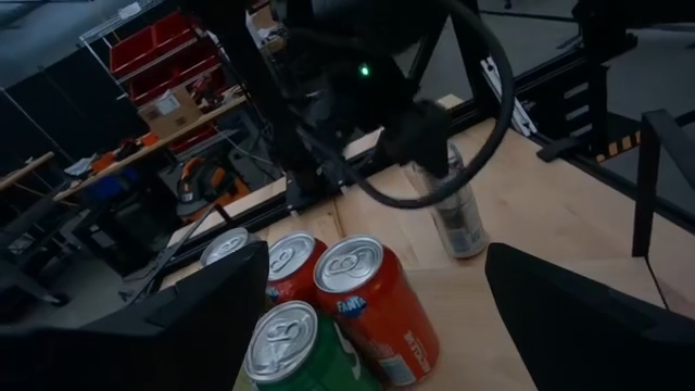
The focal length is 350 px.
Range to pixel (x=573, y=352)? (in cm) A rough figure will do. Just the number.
7

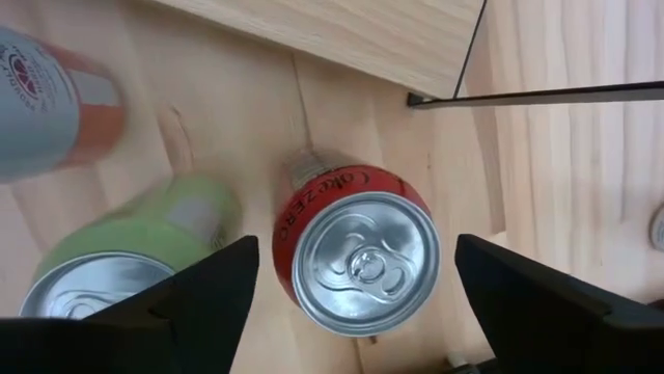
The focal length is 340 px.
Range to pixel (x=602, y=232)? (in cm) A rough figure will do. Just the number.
29

